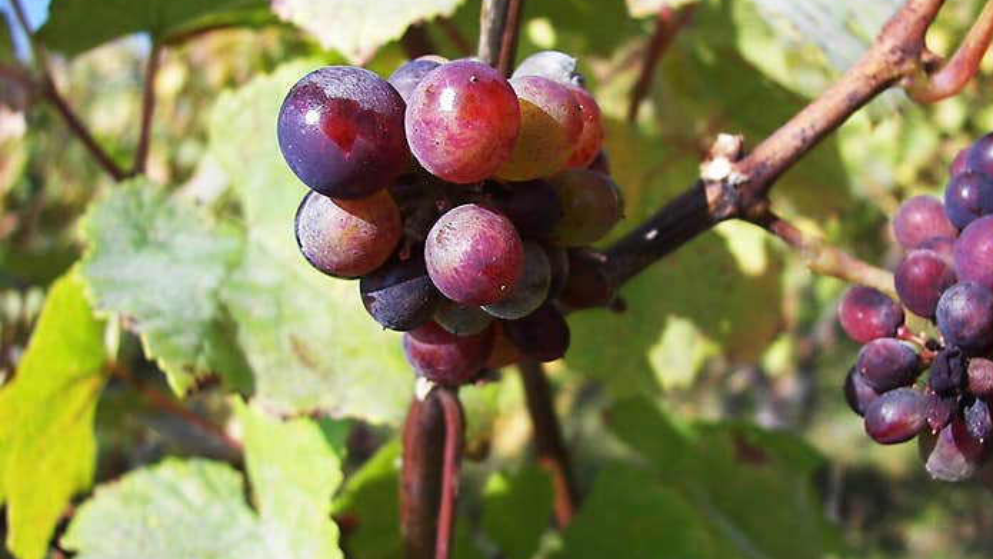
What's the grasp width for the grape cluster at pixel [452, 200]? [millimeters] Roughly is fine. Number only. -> 45
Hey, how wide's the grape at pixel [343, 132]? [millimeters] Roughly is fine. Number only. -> 16
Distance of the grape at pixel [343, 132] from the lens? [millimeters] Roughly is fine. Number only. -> 211
